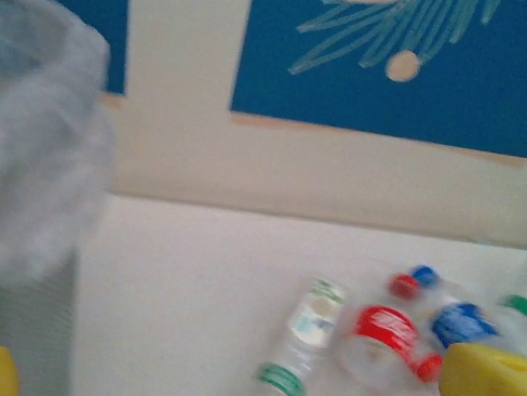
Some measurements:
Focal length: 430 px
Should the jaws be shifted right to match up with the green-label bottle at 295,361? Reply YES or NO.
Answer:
YES
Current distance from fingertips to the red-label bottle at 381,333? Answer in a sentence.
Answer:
The gap between the jaw tips and the red-label bottle at 381,333 is about 322 mm.
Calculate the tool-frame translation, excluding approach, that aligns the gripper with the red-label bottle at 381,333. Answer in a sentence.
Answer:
The sideways and vertical offset from the gripper's axis to the red-label bottle at 381,333 is 140 mm right and 188 mm down.
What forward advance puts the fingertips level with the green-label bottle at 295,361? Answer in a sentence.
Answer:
Looking down the gripper's axis, the fingertips are behind the green-label bottle at 295,361 by 192 mm.
